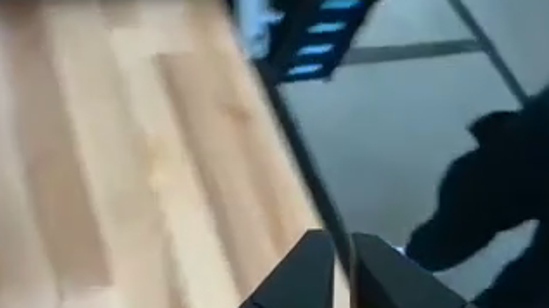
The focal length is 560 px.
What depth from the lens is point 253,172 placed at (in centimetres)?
51.6

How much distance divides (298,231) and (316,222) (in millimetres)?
20

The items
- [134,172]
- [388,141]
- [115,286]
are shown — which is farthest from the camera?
[388,141]

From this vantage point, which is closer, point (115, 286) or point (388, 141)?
point (115, 286)

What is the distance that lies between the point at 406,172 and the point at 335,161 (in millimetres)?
233

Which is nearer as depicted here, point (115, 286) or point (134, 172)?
point (115, 286)

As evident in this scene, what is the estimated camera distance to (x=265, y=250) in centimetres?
47.6

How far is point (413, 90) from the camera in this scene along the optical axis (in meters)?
1.893

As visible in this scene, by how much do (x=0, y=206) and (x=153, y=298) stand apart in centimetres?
13.4

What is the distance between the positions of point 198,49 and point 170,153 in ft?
0.433

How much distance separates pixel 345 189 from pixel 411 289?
4.961 feet

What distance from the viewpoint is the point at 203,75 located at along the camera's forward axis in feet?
1.837

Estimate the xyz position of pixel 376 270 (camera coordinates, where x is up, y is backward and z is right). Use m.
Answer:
(-0.018, -0.086, 0.016)

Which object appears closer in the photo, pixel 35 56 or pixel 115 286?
pixel 115 286

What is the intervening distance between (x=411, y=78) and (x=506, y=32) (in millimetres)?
636

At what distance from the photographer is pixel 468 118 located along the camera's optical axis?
1.903m

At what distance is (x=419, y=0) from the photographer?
2197mm

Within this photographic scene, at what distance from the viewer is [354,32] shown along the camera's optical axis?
78.4cm

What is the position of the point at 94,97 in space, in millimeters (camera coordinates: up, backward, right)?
(50, -508, -160)

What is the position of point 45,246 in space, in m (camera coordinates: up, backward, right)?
(-0.069, -0.423, -0.170)

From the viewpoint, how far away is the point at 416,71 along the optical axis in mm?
1952

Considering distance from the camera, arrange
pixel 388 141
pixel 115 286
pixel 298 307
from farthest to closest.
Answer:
pixel 388 141
pixel 115 286
pixel 298 307

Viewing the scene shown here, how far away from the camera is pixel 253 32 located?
23.29 inches
